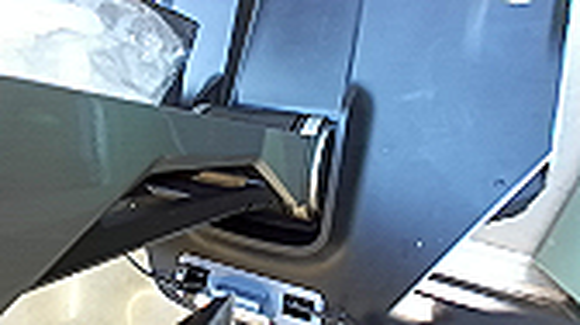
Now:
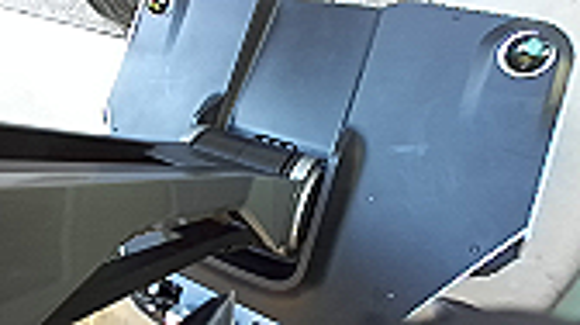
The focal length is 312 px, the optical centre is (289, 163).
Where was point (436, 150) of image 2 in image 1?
[445, 91]
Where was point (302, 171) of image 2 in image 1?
[312, 128]
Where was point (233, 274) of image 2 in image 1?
[254, 247]
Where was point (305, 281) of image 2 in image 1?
[330, 244]
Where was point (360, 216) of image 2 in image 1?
[377, 169]
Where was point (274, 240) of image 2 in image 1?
[294, 197]
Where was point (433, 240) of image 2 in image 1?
[454, 182]
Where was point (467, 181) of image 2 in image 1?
[481, 117]
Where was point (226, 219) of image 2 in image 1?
[241, 180]
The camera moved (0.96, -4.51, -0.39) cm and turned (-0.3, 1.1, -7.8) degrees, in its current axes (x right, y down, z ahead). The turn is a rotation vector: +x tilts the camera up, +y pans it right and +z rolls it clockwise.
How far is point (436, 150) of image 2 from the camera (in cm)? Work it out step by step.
Same point in image 1: (445, 91)
Lens distortion: small
Without the rotation = (445, 91) rotated by (0.3, -1.1, 7.8) degrees = (446, 111)
Parallax in y = 111 - 150 = -39 px
Pixels from centre = 111 - 163 = -52 px
Depth = (focal length * move down - pixels from centre * move ahead) / parallax = (312 * (-4.51) - (-52) * (-0.39)) / (-39) = (-1407.12 - 20.28) / (-39) = -1427.4 / (-39) = 36.6 cm
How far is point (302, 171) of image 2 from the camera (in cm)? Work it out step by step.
Same point in image 1: (312, 128)
Lens distortion: small
Without the rotation = (312, 128) rotated by (0.3, -1.1, 7.8) degrees = (311, 129)
Parallax in y = 129 - 171 = -42 px
Pixels from centre = 129 - 163 = -34 px
Depth = (focal length * move down - pixels from centre * move ahead) / parallax = (312 * (-4.51) - (-34) * (-0.39)) / (-42) = (-1407.12 - 13.26) / (-42) = -1420.38 / (-42) = 33.8 cm
